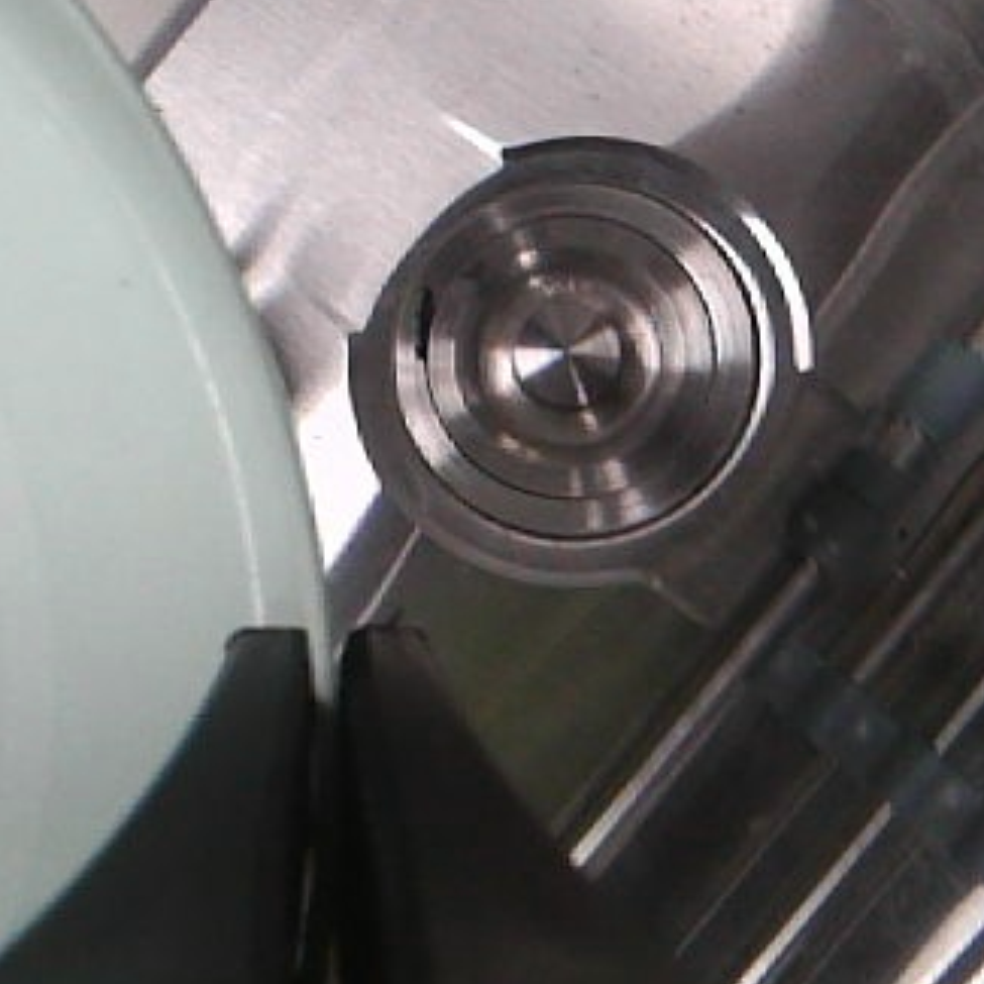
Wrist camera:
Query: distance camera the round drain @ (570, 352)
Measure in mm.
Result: 453 mm
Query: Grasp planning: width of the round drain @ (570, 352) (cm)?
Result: 11.8 cm
